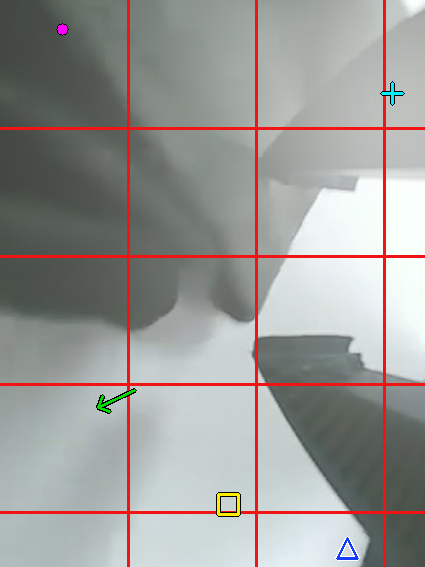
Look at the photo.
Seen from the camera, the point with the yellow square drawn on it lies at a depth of 14.8 cm.
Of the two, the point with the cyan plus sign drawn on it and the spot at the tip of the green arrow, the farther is the spot at the tip of the green arrow.
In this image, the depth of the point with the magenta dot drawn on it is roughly 10.0 cm.
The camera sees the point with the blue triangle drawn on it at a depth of 18.7 cm.
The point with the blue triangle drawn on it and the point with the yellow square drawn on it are 5.7 cm apart.
